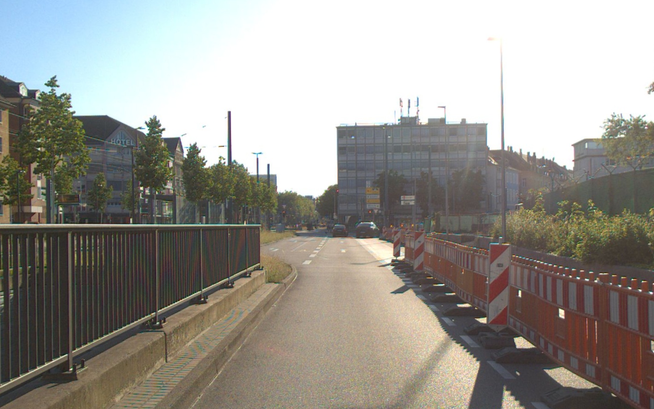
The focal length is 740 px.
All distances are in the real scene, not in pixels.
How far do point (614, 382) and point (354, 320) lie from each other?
19.4 ft

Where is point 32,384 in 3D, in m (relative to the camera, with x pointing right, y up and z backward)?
(-1.89, -1.11, -4.81)

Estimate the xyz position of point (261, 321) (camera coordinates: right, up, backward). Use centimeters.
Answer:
(-103, -176, -1167)

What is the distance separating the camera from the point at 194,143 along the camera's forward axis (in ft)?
139

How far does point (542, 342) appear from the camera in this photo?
827cm

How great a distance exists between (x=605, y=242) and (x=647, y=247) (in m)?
0.79

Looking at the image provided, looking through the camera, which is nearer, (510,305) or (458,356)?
(458,356)

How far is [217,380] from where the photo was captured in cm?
735

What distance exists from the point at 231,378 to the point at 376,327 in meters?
4.07

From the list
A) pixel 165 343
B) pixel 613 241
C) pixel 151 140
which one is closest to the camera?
pixel 165 343

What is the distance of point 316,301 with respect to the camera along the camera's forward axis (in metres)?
14.8

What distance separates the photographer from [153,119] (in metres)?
32.5

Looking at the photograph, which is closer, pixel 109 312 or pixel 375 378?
pixel 109 312

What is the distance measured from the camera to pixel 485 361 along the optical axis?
837cm

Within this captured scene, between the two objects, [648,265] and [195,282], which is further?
[648,265]

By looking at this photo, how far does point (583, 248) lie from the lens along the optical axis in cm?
1522

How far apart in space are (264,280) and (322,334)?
6245mm

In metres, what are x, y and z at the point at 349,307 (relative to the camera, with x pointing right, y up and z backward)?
(0.42, -1.82, -13.68)

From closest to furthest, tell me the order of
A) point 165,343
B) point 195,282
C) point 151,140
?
1. point 165,343
2. point 195,282
3. point 151,140

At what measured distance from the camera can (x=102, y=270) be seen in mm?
5971

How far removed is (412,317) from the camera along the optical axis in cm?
1222

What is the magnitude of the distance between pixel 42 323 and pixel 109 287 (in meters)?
1.37

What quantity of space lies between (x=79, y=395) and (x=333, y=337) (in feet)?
18.5
